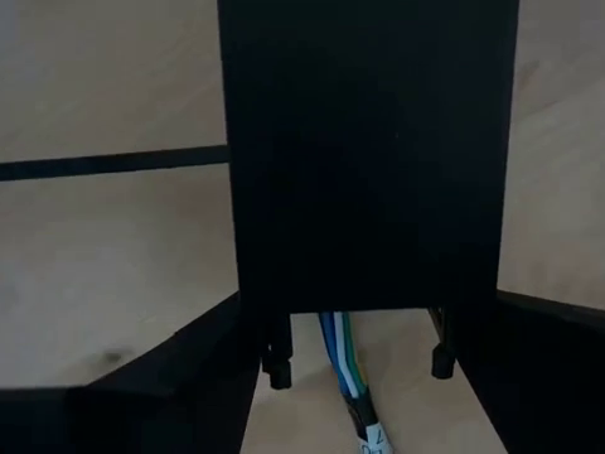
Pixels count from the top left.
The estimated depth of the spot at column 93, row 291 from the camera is 0.133 metres.
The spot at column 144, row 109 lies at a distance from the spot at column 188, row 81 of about 0.015 metres.
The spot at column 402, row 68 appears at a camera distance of 0.068 metres.
